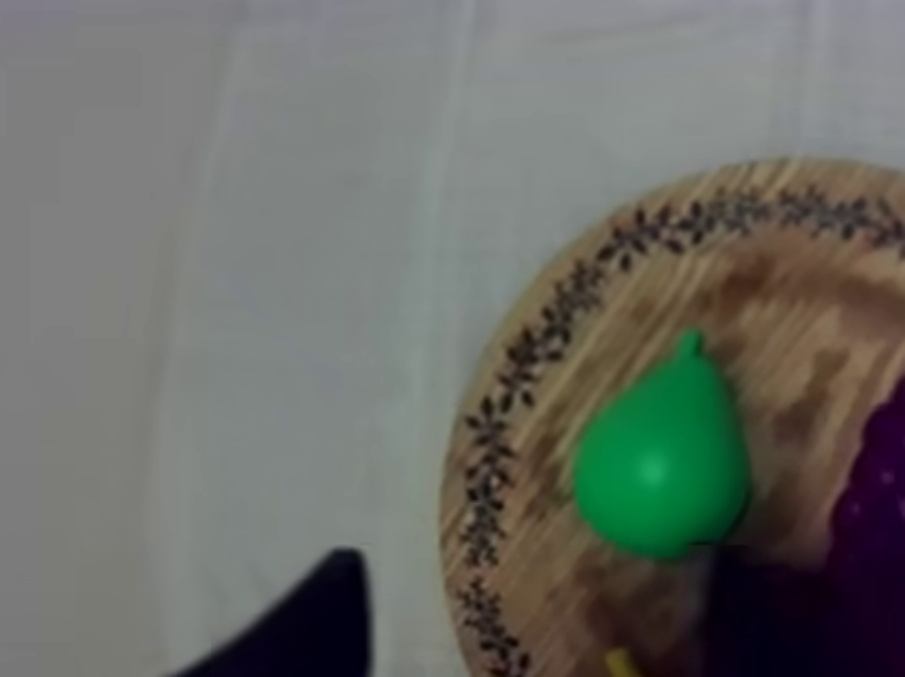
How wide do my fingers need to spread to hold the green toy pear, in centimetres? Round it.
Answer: About 7 cm
